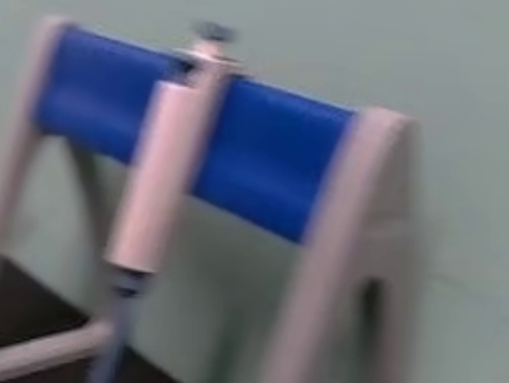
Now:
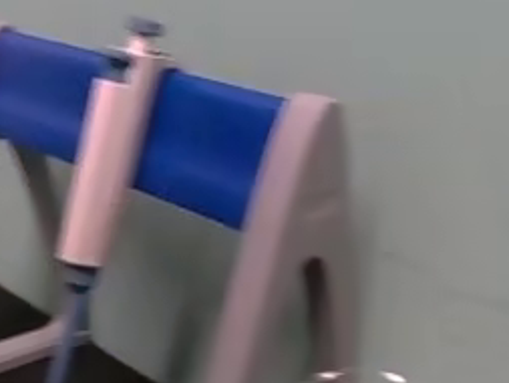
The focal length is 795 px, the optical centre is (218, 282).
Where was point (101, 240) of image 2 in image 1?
[156, 246]
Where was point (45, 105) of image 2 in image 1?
[105, 105]
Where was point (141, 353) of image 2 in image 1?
[183, 363]
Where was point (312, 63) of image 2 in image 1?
[381, 77]
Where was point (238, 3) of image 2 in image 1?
[307, 11]
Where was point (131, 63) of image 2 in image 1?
[198, 67]
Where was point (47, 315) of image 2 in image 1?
[87, 316]
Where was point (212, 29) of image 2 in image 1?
[278, 37]
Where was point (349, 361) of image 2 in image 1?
out of view
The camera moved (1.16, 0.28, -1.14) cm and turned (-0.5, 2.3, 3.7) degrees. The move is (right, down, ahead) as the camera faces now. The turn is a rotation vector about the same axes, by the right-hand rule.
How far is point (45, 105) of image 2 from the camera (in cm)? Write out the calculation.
Same point in image 1: (105, 105)
Lens distortion: small
Corrected for the turn = (105, 105) rotated by (0.5, -2.3, -3.7) degrees = (60, 105)
Parallax in x = 60 - 45 = 15 px
Pixels from centre = 60 - 218 = -158 px
Depth = (focal length * move right - pixels from centre * move ahead) / parallax = (795 * 1.16 - (-158) * (-1.14)) / 15 = (922.2 - 180.12) / 15 = 742.08 / 15 = 49.5 cm
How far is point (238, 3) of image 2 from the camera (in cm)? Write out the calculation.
Same point in image 1: (307, 11)
Lens distortion: small
Corrected for the turn = (307, 11) rotated by (0.5, -2.3, -3.7) degrees = (257, 0)
Parallax in x = 257 - 238 = 19 px
Pixels from centre = 257 - 218 = 39 px
Depth = (focal length * move right - pixels from centre * move ahead) / parallax = (795 * 1.16 - 39 * (-1.14)) / 19 = (922.2 - (-44.46)) / 19 = 966.66 / 19 = 50.9 cm
